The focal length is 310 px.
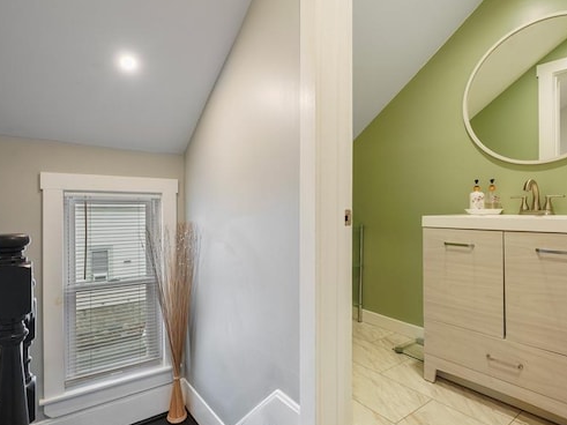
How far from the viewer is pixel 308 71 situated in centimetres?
109

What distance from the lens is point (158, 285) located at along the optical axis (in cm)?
213

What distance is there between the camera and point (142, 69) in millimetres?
1637

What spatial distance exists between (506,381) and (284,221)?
127 cm

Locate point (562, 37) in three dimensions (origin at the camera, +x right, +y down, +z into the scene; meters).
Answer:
(1.50, -0.94, 1.67)

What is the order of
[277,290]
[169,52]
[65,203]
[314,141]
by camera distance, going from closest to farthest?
[314,141] < [277,290] < [169,52] < [65,203]

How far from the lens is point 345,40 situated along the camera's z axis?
1.13 m

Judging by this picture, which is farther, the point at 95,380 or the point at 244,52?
the point at 95,380

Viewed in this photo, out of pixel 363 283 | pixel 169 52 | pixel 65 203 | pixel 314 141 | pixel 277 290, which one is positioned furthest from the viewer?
pixel 363 283

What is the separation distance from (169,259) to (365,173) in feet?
5.54

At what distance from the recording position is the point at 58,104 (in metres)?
1.68

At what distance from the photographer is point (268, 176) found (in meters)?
1.36

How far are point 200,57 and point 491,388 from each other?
2223mm

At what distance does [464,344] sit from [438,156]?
1194 millimetres

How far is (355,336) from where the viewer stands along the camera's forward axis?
235 centimetres

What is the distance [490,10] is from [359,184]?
4.58ft

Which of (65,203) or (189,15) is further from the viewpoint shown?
(65,203)

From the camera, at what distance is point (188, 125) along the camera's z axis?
6.76ft

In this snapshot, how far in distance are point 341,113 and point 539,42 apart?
1.49 metres

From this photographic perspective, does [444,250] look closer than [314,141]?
No

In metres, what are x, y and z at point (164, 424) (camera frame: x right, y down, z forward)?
(-0.81, 1.44, 2.12)

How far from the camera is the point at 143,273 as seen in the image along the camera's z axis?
2.28 metres

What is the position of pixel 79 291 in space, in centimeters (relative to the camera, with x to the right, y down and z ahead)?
(-135, 52, 203)
